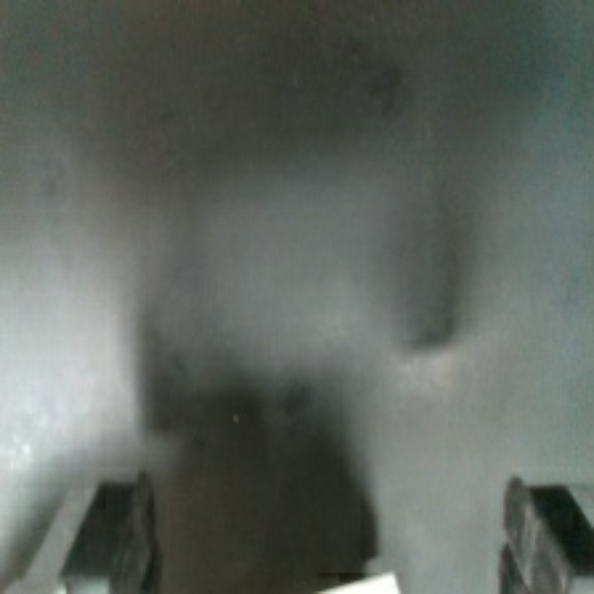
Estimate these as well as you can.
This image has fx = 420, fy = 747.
**Question:** What depth does the camera see the surface at x=436, y=237 at?
**Answer:** 9.4 cm

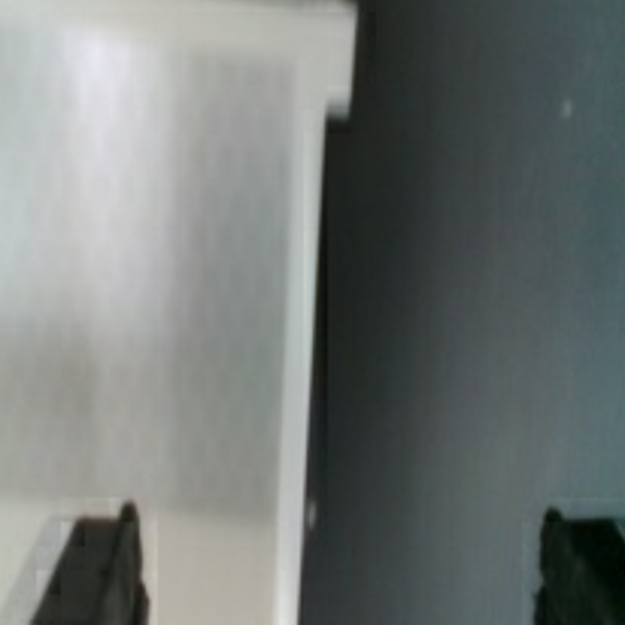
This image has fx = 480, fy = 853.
**Question:** What depth does the camera see the surface at x=213, y=365 at?
**Answer:** 13.3 cm

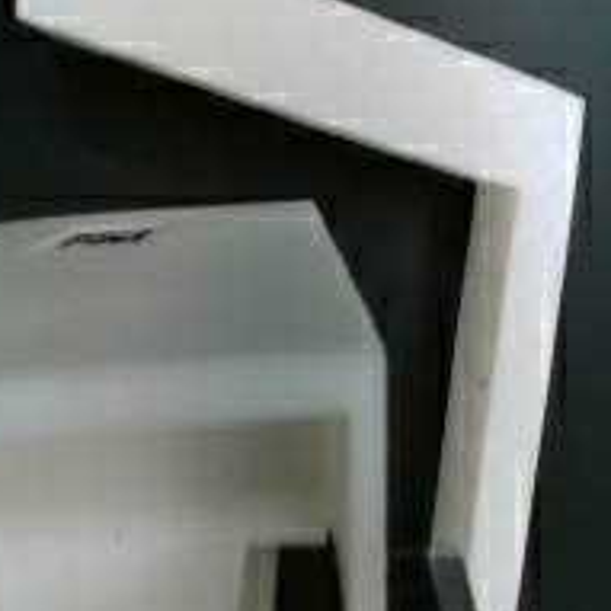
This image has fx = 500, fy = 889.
**Question:** What depth does the camera see the surface at x=433, y=30 at?
**Answer:** 18.4 cm

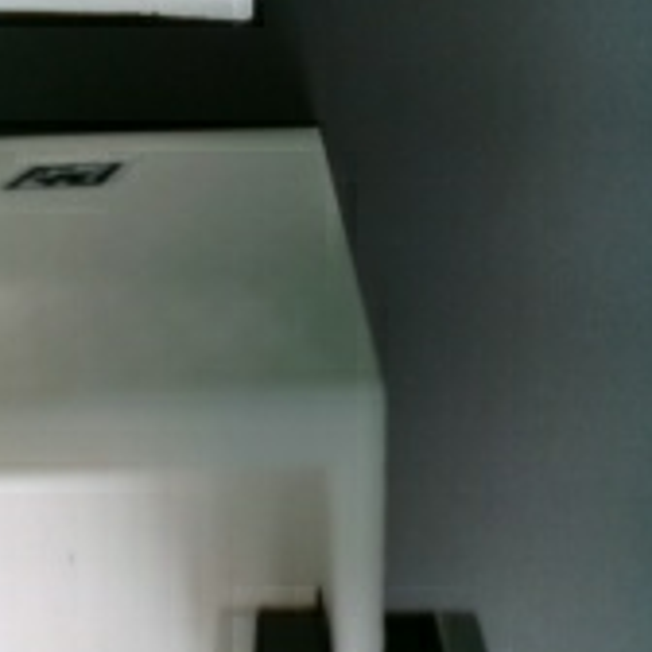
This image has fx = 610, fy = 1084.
**Question:** What depth does the camera see the surface at x=650, y=374 at?
**Answer:** 19.0 cm

